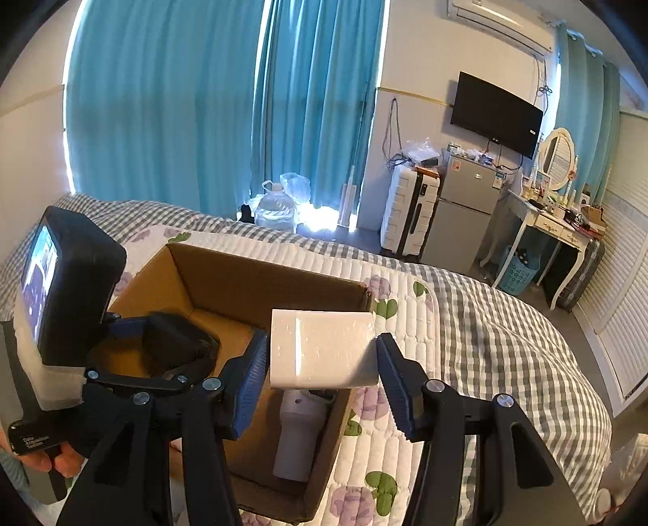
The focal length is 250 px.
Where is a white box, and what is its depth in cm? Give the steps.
Pixel: (322, 347)
Edge pixels: (324, 311), (324, 389)
Apparent span = 389 - 311 = 78 px
Actual span ≈ 3.7 cm
Depth = focal length × actual span / apparent span = 250 × 3.7 / 78 = 11.9 cm
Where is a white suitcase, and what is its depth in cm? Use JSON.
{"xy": [408, 209], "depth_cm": 148.0}
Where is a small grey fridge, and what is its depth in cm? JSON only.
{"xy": [466, 209], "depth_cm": 139.1}
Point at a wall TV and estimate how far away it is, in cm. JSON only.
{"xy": [495, 113], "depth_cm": 118.8}
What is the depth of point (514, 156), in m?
1.337
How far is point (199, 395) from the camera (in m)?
0.066
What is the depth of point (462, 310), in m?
0.327
